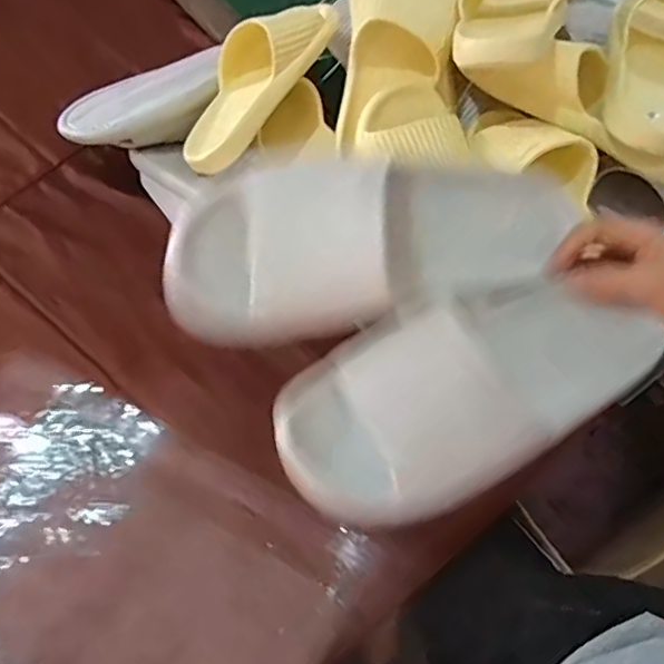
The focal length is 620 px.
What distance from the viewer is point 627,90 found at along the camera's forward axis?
23.95 inches

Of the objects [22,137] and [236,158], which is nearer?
[236,158]

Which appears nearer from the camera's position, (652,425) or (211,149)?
(211,149)

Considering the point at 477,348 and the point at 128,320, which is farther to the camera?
the point at 128,320

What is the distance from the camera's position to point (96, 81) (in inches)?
32.03

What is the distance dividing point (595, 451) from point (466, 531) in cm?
50.2

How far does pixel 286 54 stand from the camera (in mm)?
659

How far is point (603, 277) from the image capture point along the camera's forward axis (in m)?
0.44

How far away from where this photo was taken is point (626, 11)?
66.0 cm

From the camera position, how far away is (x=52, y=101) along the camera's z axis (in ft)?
2.60

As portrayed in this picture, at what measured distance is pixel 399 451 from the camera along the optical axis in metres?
0.39

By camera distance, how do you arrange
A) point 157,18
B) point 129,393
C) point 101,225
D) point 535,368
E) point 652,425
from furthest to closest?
point 652,425
point 157,18
point 101,225
point 129,393
point 535,368

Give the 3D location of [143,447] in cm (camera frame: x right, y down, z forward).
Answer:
(-12.4, 7.6, 40.3)

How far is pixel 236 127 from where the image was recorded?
2.127 feet

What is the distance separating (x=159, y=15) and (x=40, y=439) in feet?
2.27

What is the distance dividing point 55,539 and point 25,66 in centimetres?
68.6

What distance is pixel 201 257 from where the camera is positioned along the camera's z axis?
406 mm

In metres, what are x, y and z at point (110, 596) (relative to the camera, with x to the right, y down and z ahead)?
(-0.133, 0.160, 0.367)

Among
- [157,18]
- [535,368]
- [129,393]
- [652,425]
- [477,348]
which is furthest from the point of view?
[652,425]

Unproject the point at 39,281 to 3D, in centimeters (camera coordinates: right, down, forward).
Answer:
(-32.2, -5.5, 68.4)

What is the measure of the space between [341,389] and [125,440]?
0.476ft

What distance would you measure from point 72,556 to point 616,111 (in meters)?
0.59

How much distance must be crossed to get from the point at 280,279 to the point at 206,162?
1.012 feet
